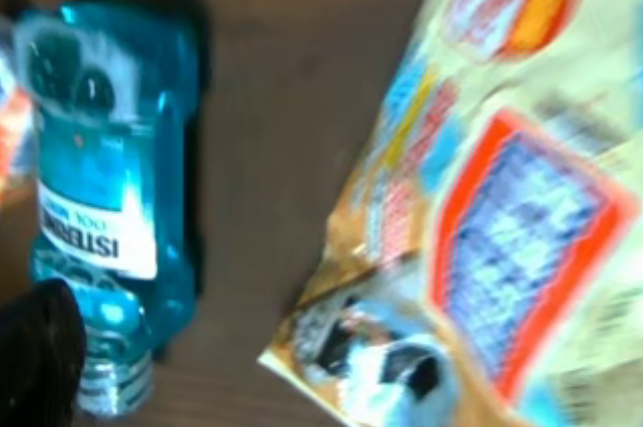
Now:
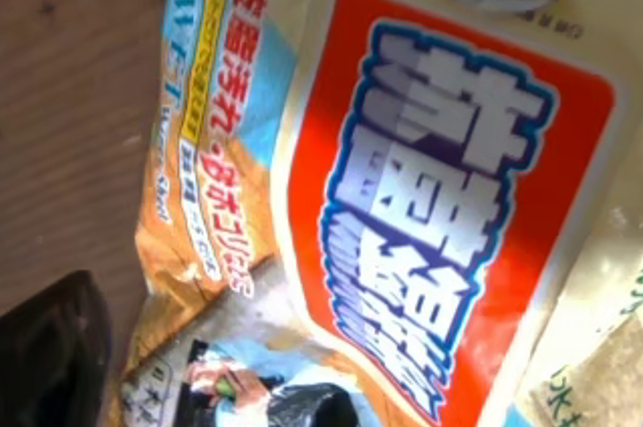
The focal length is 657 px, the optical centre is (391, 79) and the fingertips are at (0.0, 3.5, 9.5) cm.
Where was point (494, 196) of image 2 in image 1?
[561, 247]
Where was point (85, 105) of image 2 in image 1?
[318, 126]
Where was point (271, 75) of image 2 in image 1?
[444, 145]
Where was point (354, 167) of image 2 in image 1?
[486, 209]
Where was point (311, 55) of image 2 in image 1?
[471, 141]
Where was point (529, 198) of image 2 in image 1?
[581, 253]
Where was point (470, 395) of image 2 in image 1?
[523, 365]
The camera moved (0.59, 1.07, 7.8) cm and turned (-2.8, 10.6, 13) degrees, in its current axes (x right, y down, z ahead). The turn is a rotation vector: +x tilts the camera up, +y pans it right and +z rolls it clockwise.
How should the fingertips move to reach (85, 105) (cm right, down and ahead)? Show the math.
In image 1: (318, 126)
Lens distortion: small
Corrected for the turn = (318, 126) rotated by (2.8, -10.6, -13) degrees = (202, 125)
Parallax in x = 202 - 85 = 117 px
Pixels from centre = 202 - 391 = -189 px
Depth = (focal length * move right - pixels from centre * move ahead) / parallax = (657 * 0.59 - (-189) * 7.8) / 117 = (387.63 - (-1474.2)) / 117 = 1861.83 / 117 = 15.9 cm
Right of the camera = (x - centre x) * depth / focal length = (85 - 391) * 15.9 / 657 = -7.4 cm
Down from the camera = (y - centre y) * depth / focal length = (105 - 79) * 15.9 / 657 = 0.6 cm
Offset = (right, down, depth) - fingertips = (-7.4, 0.6, 15.9) - (0.0, 3.5, 9.5) = (-7.4, -2.9, 6.4) cm
Would closing now pinch that exact spot? no
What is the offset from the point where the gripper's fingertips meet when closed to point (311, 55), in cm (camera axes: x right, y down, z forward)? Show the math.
In image 1: (471, 141)
Lens distortion: small
Corrected for the turn = (471, 141) rotated by (2.8, -10.6, -13) degrees = (358, 103)
Parallax in y = 103 - 55 = 48 px
Pixels from centre = 103 - 79 = 24 px
Depth = (focal length * move down - pixels from centre * move ahead) / parallax = (657 * 1.07 - 24 * 7.8) / 48 = (702.99 - 187.2) / 48 = 515.79 / 48 = 10.7 cm
Right of the camera = (x - centre x) * depth / focal length = (311 - 391) * 10.7 / 657 = -1.3 cm
Down from the camera = (y - centre y) * depth / focal length = (55 - 79) * 10.7 / 657 = -0.4 cm
Offset = (right, down, depth) - fingertips = (-1.3, -0.4, 10.7) - (0.0, 3.5, 9.5) = (-1.3, -3.9, 1.2) cm
Would closing now pinch that exact spot? no
